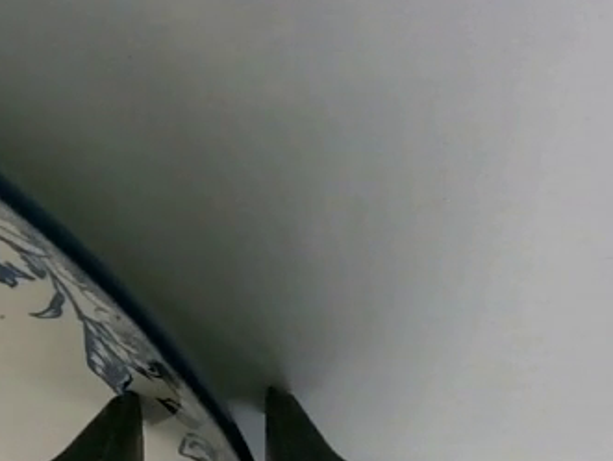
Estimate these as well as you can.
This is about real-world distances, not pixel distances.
Distance of the spot at pixel (123, 250) relative to the spot at pixel (325, 373)?
1.7 inches
Measure the straight-line distance from the spot at pixel (443, 354) to the spot at pixel (134, 165).
2.3 inches
What depth does the camera see the spot at pixel (325, 373) at?
5.2 inches
Taking depth into account, what's the distance between the spot at pixel (326, 241) and the spot at pixel (93, 4)?
1.8 inches
What distance is the spot at pixel (23, 141) from the camera at?
4.3 inches
10 inches — is the spot at pixel (134, 165) closer than that to the camera? (Y/N)
Y
